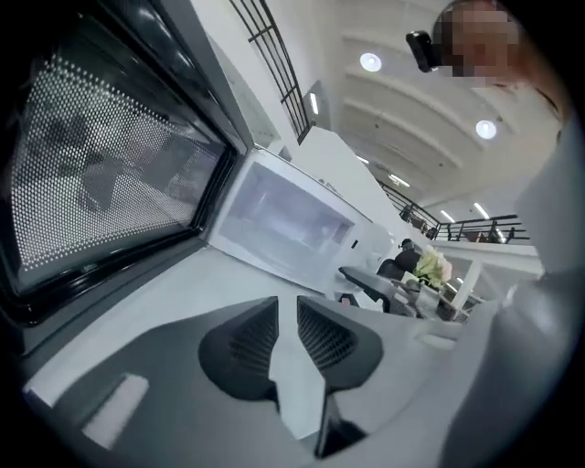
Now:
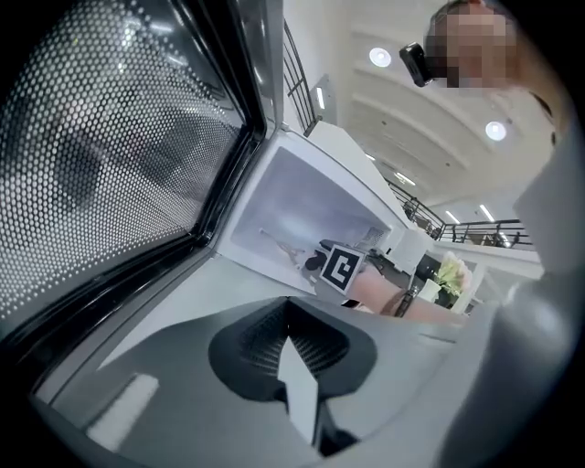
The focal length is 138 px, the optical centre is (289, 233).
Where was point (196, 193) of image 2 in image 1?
[191, 196]
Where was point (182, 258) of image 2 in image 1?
[181, 241]
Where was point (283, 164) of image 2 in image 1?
[259, 176]
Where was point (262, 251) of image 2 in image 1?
[245, 243]
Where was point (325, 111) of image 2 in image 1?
[319, 117]
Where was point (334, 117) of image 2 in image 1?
[327, 122]
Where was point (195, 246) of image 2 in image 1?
[190, 235]
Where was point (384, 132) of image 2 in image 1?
[376, 136]
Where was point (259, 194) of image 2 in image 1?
[240, 197]
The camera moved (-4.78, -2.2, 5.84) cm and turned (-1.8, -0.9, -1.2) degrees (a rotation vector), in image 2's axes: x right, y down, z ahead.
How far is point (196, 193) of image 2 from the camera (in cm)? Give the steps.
In image 1: (191, 196)
Lens distortion: too large to triangulate
Estimated depth ≈ 11.8 cm
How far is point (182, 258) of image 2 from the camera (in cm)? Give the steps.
In image 1: (181, 241)
Lens distortion: too large to triangulate
Estimated depth ≈ 11.9 cm
